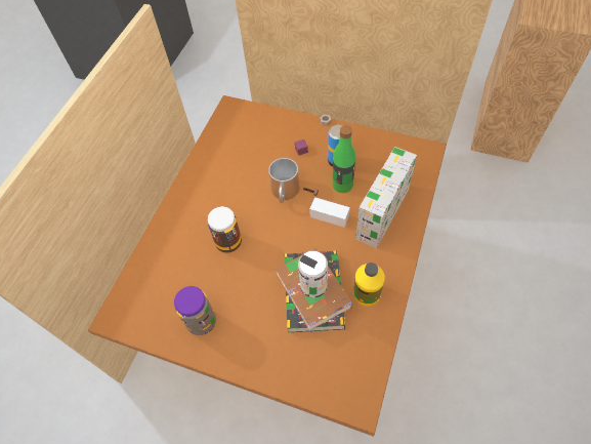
> Could you estimate how far the can seen at column 313, row 276 is from the camera in m? Return JSON.
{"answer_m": 1.10}
> camera to the box seen at column 385, row 197 distance pls
(Unit: m) Return JSON.
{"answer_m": 1.22}
> Out of the jar seen at column 224, row 230 and the point at column 483, row 349, which is closer in? Return JSON.
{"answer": "jar seen at column 224, row 230"}
> Straight-line distance, the bottle seen at column 368, row 284 to the jar seen at column 224, row 230 in m? Return JSON.
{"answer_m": 0.38}
